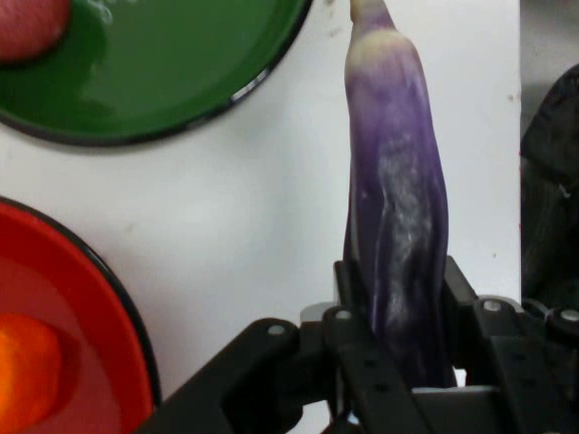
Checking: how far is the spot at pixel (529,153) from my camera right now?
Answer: 74.8 cm
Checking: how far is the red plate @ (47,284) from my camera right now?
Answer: 31.6 cm
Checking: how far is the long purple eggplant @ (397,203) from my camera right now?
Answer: 16.9 cm
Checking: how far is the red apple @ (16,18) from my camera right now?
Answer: 31.0 cm
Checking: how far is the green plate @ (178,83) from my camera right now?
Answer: 33.7 cm
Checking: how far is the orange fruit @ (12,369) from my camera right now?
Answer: 26.9 cm
